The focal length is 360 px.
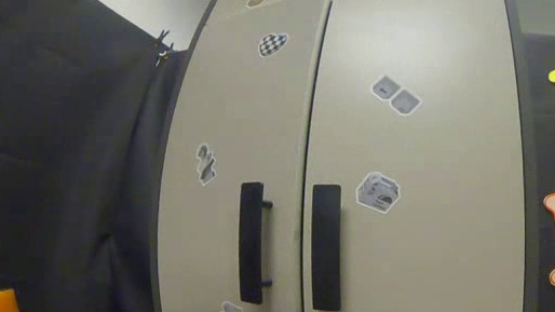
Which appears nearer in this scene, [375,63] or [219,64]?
[375,63]

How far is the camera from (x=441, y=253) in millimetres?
312

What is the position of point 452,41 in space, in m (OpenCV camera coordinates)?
(0.205, -0.175, 0.377)

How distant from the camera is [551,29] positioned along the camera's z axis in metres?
0.854

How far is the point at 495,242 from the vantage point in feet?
0.971

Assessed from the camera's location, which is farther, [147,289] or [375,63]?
[147,289]

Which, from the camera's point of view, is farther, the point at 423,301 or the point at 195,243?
the point at 195,243

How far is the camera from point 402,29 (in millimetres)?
404

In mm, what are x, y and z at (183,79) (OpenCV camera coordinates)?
(-167, -142, 548)

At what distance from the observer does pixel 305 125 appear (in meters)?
0.412

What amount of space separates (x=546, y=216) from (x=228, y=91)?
2.851 ft

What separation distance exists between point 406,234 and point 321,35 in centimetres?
31.7

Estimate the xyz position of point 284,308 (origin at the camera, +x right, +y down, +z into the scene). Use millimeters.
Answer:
(-4, 194, 365)

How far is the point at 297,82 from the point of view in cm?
43.4

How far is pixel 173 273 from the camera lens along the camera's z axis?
18.04 inches

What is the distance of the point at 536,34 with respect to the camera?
2.884 ft

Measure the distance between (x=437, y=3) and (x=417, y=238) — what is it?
0.363m

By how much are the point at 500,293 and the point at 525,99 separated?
0.874 feet

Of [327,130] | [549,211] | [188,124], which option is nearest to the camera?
[327,130]

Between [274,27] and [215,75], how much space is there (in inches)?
4.55

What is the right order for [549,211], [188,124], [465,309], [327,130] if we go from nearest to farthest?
[465,309] → [327,130] → [188,124] → [549,211]

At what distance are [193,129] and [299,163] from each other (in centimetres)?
18.9

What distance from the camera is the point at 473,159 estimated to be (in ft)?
1.075
